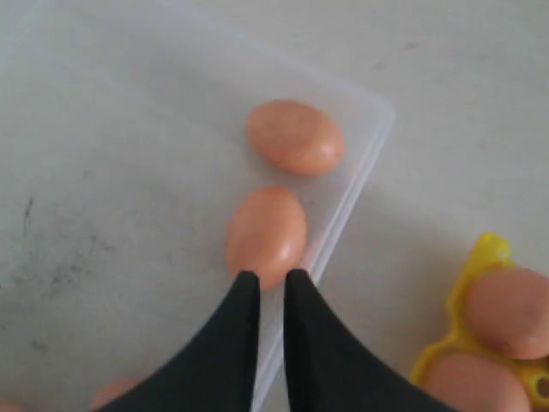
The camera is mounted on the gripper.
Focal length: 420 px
How far off is point (34,360) from whoever took this picture? 22.8 cm
what is distance of point (233,249) to the camera 21.4 cm
Let me know the depth of point (182,259). 24.3 cm
If I'm looking through this camera, how far away is point (332,288)? 24.4 cm
I'm trying to figure out if point (328,119) or point (542,129) is closer to the camera. Which? point (328,119)
Find the distance between point (66,226) and the camera. 24.4 cm
Can you estimate how far point (34,360) is from point (332,288)? 16.6 cm
